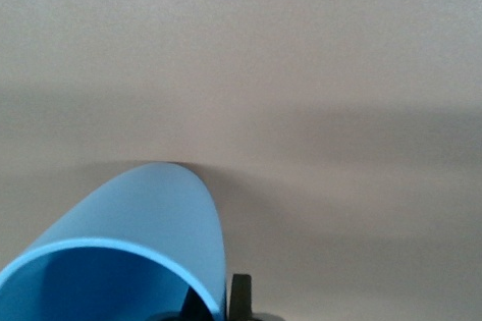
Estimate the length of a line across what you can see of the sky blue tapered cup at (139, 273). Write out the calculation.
Actual span ≈ 6.5 cm
Endpoints: (13, 259), (224, 284)
Span in the image = √((224 − 13)² + (284 − 259)²) = 212 px
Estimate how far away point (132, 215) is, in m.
0.13
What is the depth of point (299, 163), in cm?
21.3
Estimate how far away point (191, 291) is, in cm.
14.0
